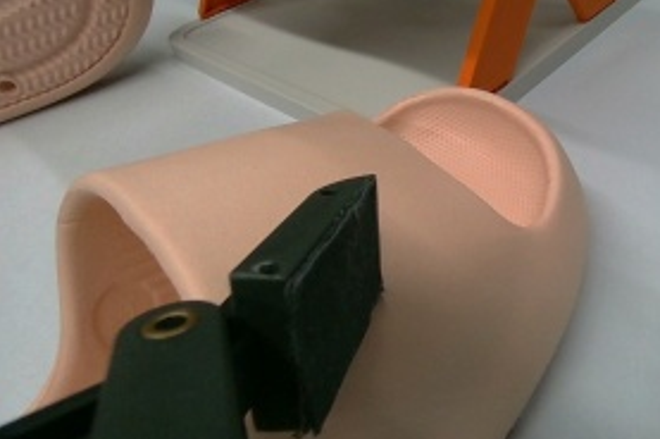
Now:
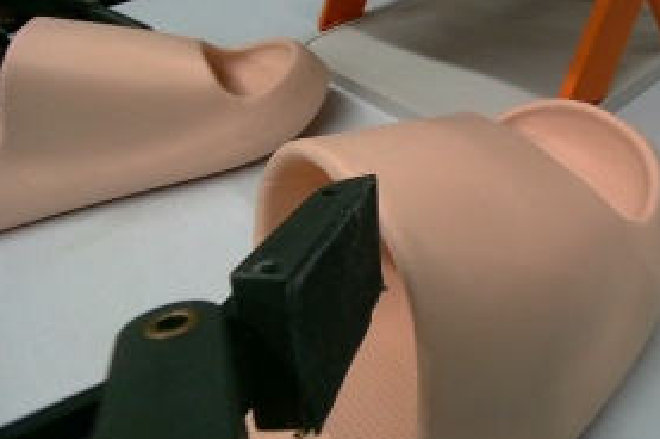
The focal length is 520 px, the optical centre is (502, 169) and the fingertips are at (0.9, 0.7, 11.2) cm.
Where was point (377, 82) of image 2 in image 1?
[262, 75]
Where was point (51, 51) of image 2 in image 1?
out of view
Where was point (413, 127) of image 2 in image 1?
[253, 142]
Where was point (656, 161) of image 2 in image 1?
[557, 152]
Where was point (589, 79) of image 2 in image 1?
[491, 60]
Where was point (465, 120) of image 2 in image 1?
[332, 124]
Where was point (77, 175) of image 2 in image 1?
out of view
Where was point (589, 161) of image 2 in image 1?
[489, 155]
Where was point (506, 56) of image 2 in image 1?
[407, 37]
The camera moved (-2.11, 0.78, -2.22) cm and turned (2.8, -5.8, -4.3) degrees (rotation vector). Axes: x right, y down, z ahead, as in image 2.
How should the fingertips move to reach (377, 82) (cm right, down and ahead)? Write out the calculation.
In image 1: (262, 75)
Lens distortion: small
Without the rotation = (262, 75) rotated by (-2.8, 5.8, 4.3) degrees = (331, 89)
Parallax in x = 331 - 377 = -46 px
Pixels from centre = 331 - 502 = -171 px
Depth = (focal length * move right - pixels from centre * move ahead) / parallax = (520 * (-2.11) - (-171) * (-2.22)) / (-46) = (-1097.2 - 379.62) / (-46) = -1476.82 / (-46) = 32.1 cm
Right of the camera = (x - centre x) * depth / focal length = (377 - 502) * 32.1 / 520 = -7.7 cm
Down from the camera = (y - centre y) * depth / focal length = (82 - 169) * 32.1 / 520 = -5.4 cm
From the fingertips = (right, down, depth) - fingertips = (-7.7, -5.4, 32.1) - (0.9, 0.7, 11.2) = (-8.6, -6.1, 20.9) cm
Would closing now pinch that exact spot? no
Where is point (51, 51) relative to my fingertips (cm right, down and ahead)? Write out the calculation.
In image 1: out of view, so can't triangulate
Depth ≈ 22.4 cm
Right of the camera ≈ -19.7 cm
Down from the camera ≈ -5.1 cm
From the fingertips = (right, down, depth) - fingertips = (-19.7, -5.1, 22.4) - (0.9, 0.7, 11.2) = (-20.6, -5.8, 11.2) cm
Would closing now pinch that exact spot? no
